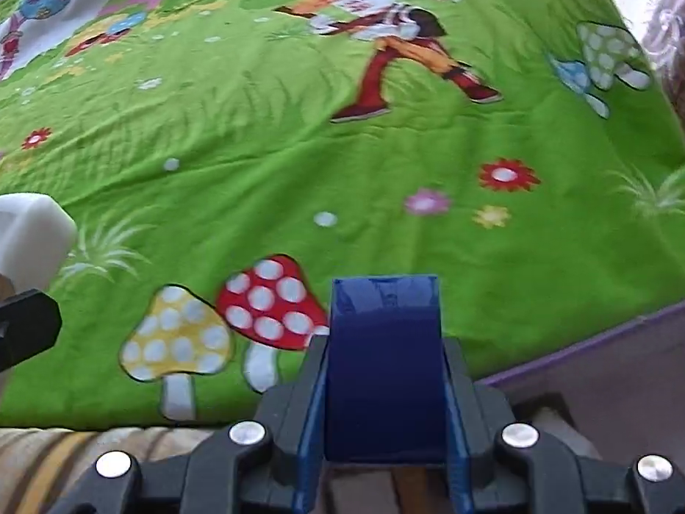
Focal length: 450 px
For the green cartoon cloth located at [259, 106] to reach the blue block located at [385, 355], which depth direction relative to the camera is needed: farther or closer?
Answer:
Closer.
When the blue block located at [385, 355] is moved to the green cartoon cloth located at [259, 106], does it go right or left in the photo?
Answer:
Left.
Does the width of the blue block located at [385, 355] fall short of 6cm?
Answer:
Yes.
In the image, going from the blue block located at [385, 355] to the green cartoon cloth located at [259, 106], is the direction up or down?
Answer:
Up.
